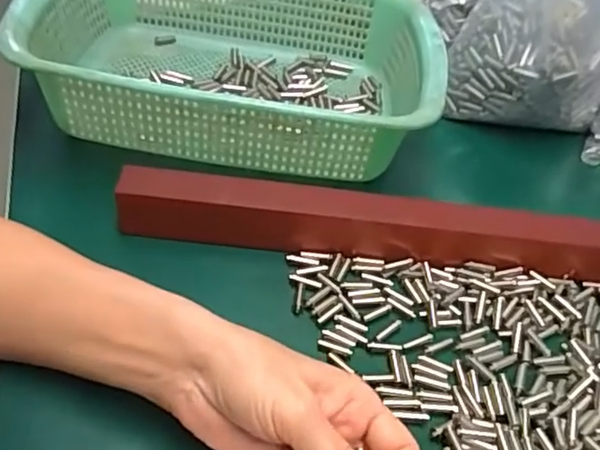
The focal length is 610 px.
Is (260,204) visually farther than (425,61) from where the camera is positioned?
No

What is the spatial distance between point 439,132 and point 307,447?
36.1 centimetres

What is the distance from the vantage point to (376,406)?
277 mm

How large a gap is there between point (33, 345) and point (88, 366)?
32mm

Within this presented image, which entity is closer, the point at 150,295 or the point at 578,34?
the point at 150,295

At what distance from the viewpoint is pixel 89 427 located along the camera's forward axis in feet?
1.014

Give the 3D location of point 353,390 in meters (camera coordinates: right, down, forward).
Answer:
(0.025, 0.077, 0.278)

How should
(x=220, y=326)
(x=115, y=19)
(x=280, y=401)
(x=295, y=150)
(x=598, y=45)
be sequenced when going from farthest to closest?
(x=115, y=19) → (x=598, y=45) → (x=295, y=150) → (x=220, y=326) → (x=280, y=401)

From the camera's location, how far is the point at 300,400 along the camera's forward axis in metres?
0.251

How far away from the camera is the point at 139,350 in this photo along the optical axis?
286mm

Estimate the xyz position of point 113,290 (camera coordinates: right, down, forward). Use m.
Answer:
(-0.092, 0.032, 0.301)

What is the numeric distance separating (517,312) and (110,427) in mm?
252

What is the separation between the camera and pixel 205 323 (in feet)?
0.928

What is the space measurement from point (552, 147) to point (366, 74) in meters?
0.177

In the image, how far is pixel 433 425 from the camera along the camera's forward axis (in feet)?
1.062

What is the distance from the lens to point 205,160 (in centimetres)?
43.4

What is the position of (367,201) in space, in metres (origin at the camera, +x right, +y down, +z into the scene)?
(0.044, -0.014, 0.390)

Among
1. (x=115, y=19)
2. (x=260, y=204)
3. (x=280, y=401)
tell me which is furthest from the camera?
(x=115, y=19)

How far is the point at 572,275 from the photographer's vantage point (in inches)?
16.06

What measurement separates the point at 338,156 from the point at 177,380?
0.203 metres

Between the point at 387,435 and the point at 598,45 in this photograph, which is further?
the point at 598,45

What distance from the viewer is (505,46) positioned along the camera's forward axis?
0.493 m

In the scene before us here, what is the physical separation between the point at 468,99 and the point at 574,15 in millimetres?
114
